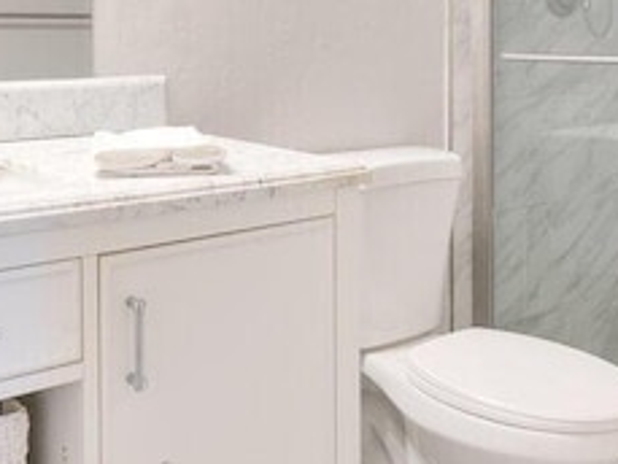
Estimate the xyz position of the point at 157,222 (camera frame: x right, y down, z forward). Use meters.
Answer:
(-0.19, -0.01, 1.21)

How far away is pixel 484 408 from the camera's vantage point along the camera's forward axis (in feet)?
5.54

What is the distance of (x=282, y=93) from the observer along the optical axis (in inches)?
80.9

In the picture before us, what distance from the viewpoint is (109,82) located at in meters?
1.78

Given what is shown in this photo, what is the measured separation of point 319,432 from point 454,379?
43 cm

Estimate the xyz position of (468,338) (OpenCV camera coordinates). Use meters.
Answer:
(0.32, 0.21, 1.99)

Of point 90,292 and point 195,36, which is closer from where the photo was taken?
point 90,292

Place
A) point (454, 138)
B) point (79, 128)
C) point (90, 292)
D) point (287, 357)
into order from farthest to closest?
point (454, 138) > point (79, 128) > point (287, 357) > point (90, 292)

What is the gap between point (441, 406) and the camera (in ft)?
5.80

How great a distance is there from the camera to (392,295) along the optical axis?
202 centimetres

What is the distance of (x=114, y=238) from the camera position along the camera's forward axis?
1.17 meters

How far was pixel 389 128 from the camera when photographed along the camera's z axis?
7.47ft

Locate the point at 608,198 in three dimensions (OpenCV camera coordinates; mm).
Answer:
(764, -90, 2480)

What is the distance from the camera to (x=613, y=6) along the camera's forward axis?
239 cm

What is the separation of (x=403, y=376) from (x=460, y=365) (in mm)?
112

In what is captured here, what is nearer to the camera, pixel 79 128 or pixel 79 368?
pixel 79 368

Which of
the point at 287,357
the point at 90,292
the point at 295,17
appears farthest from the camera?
the point at 295,17

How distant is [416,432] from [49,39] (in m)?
1.00

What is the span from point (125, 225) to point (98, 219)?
4 centimetres

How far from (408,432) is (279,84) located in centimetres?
78

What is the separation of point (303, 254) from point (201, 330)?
0.19m

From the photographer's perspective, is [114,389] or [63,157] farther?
[63,157]

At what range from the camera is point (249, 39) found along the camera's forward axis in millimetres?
1984
